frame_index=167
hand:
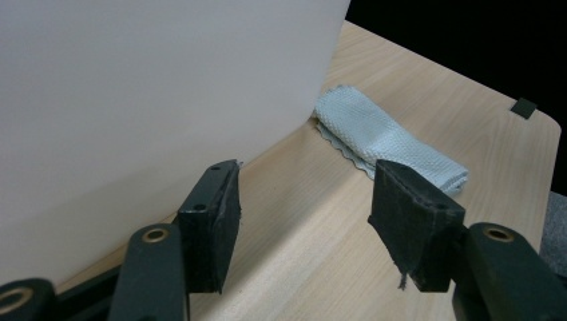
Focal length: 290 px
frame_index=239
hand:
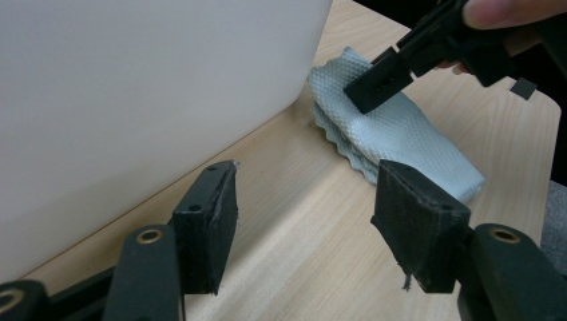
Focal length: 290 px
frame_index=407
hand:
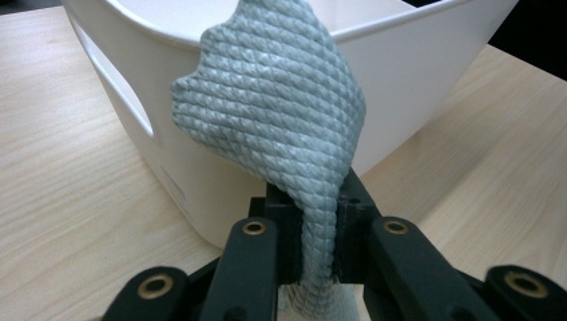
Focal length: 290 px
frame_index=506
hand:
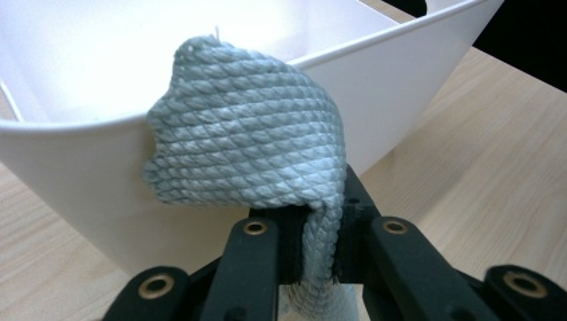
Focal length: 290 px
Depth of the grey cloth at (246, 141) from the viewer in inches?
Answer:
Measured from the camera, the grey cloth at (246, 141) is 2.8 inches away.
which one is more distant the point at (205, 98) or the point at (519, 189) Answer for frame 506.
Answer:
Of the point at (205, 98) and the point at (519, 189), the camera is farther from the point at (519, 189).
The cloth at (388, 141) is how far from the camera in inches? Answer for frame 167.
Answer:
The cloth at (388, 141) has a depth from the camera of 9.5 inches.
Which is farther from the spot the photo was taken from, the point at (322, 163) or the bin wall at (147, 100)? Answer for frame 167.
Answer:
Between the point at (322, 163) and the bin wall at (147, 100), the more distant from the lens is the point at (322, 163).
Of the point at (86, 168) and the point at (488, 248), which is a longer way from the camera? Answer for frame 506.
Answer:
Between the point at (86, 168) and the point at (488, 248), the object deeper in the scene is the point at (488, 248).
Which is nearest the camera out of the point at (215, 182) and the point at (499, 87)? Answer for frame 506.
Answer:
When the point at (215, 182) and the point at (499, 87) are compared by distance to the camera, the closer is the point at (215, 182).
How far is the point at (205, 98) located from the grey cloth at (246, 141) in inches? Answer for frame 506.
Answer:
As the crow flies, the point at (205, 98) to the grey cloth at (246, 141) is 0.5 inches.
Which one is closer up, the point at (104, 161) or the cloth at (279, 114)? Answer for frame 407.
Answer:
When the point at (104, 161) and the cloth at (279, 114) are compared by distance to the camera, the closer is the cloth at (279, 114).
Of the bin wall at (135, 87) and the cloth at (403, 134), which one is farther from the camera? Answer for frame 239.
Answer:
Seen from the camera, of the cloth at (403, 134) and the bin wall at (135, 87) the further one is the cloth.
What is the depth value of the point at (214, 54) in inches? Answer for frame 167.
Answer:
The camera is separated from the point at (214, 54) by 4.9 inches.
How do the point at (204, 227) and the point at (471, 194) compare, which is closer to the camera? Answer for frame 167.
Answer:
Of the point at (204, 227) and the point at (471, 194), the lower depth value goes to the point at (204, 227).
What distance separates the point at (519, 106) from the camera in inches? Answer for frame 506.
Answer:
The point at (519, 106) sits 13.3 inches from the camera.
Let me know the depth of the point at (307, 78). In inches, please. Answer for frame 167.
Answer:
The image puts the point at (307, 78) at a depth of 8.0 inches.
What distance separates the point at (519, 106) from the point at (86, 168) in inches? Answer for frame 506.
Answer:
distance from the point at (519, 106) to the point at (86, 168) is roughly 16.9 inches
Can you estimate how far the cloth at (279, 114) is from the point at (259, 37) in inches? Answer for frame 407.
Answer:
The cloth at (279, 114) lies at a distance from the point at (259, 37) of about 0.8 inches.
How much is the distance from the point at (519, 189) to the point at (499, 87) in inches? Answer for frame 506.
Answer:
The distance from the point at (519, 189) to the point at (499, 87) is 6.6 inches.
